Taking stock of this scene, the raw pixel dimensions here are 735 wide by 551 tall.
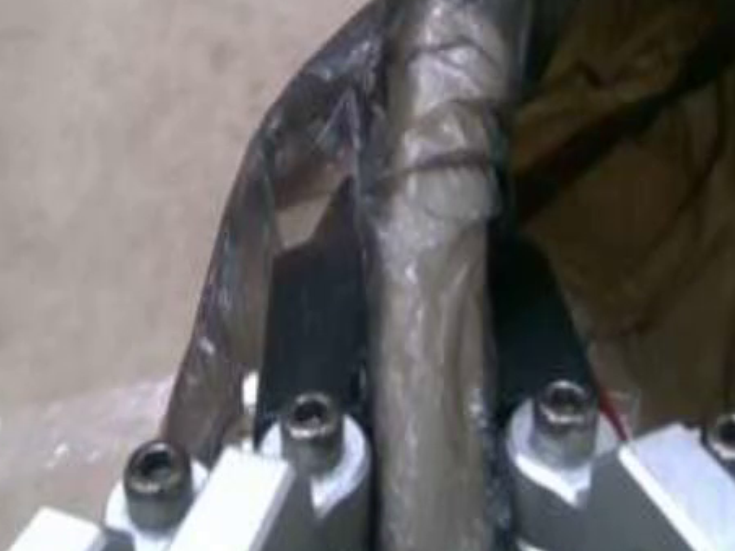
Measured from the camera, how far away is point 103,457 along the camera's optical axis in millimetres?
585

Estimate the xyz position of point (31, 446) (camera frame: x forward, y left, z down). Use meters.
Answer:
(0.593, 0.250, 0.096)

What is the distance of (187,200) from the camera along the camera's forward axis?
0.688 metres

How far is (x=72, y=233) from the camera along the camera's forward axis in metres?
0.680

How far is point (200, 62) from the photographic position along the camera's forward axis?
2.555 feet

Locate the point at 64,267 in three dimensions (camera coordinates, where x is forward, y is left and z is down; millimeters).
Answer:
(665, 256, -5)

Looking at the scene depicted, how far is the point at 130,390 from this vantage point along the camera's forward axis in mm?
609

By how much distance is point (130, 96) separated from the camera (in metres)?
0.758

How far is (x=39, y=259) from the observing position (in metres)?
0.673

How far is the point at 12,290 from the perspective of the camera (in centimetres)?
66.1

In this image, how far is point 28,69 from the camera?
2.600 feet
